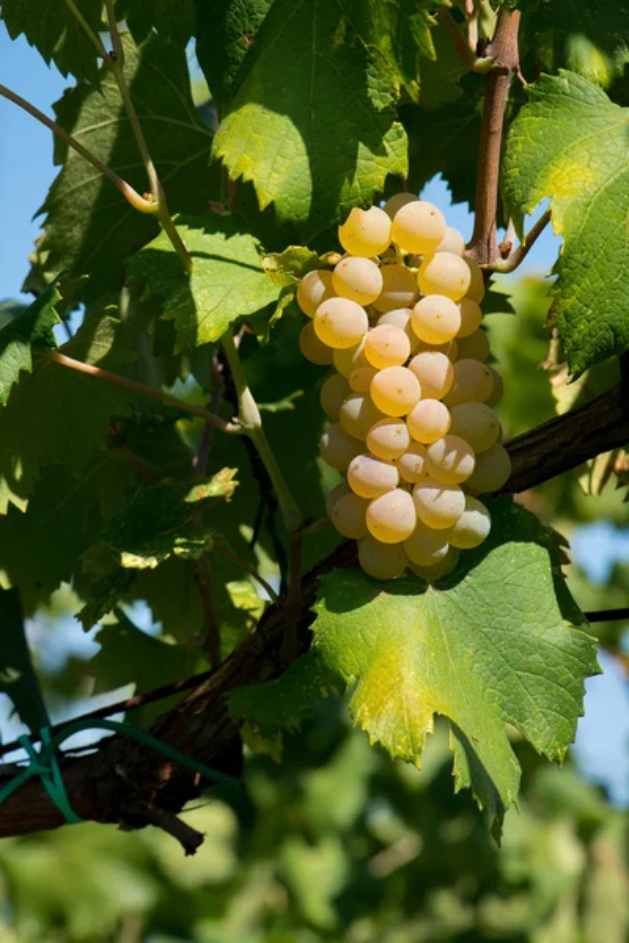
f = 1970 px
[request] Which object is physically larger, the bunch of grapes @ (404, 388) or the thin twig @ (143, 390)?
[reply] the bunch of grapes
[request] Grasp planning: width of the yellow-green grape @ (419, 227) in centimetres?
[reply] roughly 1.7 centimeters
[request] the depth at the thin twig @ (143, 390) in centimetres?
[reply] roughly 68.5 centimeters
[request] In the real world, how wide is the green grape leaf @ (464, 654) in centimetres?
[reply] roughly 9.0 centimeters
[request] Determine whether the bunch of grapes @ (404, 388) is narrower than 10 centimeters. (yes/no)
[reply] yes
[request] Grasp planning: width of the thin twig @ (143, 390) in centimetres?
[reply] roughly 0.3 centimeters
